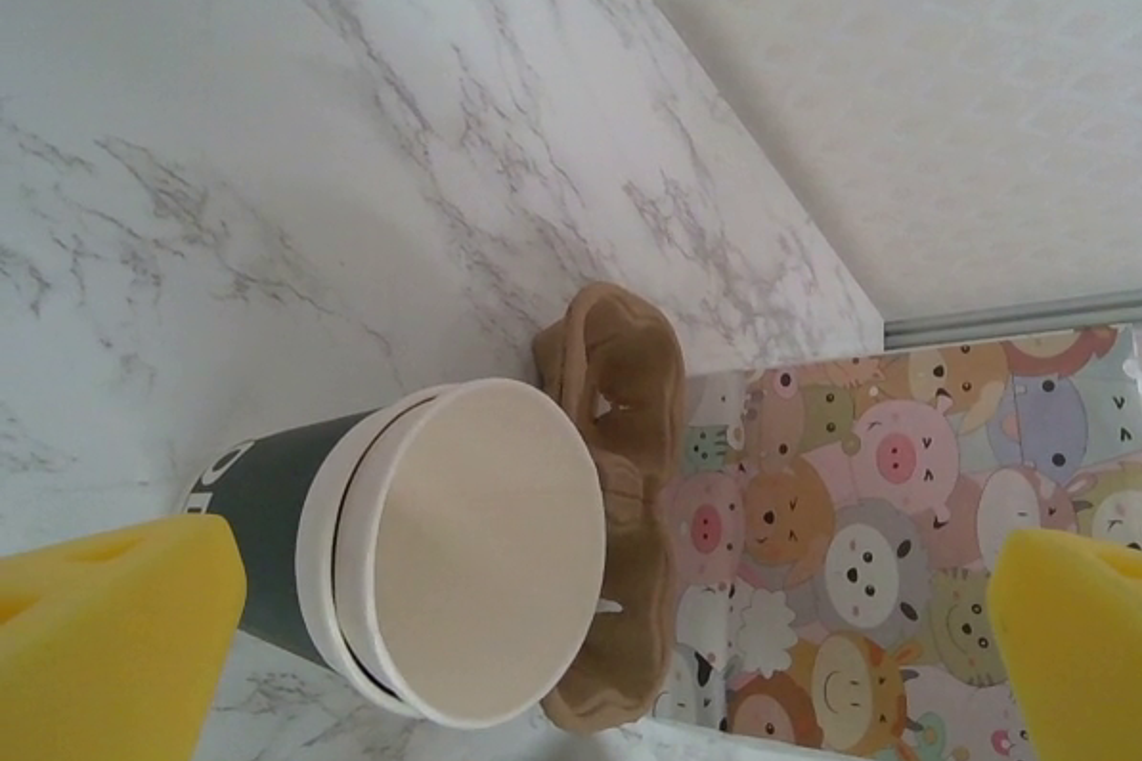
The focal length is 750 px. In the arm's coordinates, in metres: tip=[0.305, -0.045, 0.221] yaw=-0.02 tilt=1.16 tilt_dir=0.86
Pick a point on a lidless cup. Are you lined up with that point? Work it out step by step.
Lidless cup: at (460, 551)
Where the gripper would land if lowered straight down: (17, 535)
Error right in the picture: about 0.093 m
Error up in the picture: about -0.003 m
Picture right, in the arm's axes = (cos(yaw), sin(yaw)) = (cos(-0.02), sin(-0.02)) = (1.000, -0.020)
Picture up, in the arm's axes = (-sin(yaw), cos(yaw)) = (0.020, 1.000)
Move = error right * picture right + error up * picture up = 0.093 * (1.000, -0.020) + (-0.003) * (0.020, 1.000) = (0.093, -0.005) m
Target = tip + move = (0.305, -0.045) + (0.093, -0.005) = (0.398, -0.050) m
Distance to move = sqrt(0.093^2 + (-0.005)^2) = 0.093 m
Lined up (within 0.02 m)? 0.093 >= 0.02, so no
